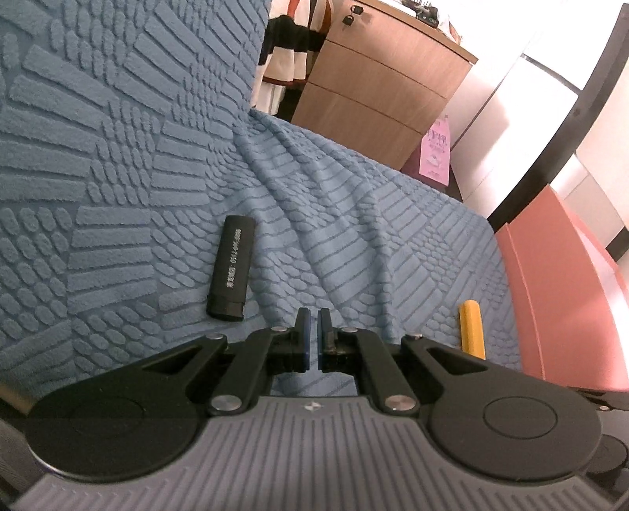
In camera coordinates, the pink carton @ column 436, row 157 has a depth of 109.8 centimetres.
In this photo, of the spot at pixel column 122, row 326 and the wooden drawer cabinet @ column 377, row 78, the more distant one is the wooden drawer cabinet @ column 377, row 78.
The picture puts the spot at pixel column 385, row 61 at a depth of 69.6 centimetres.
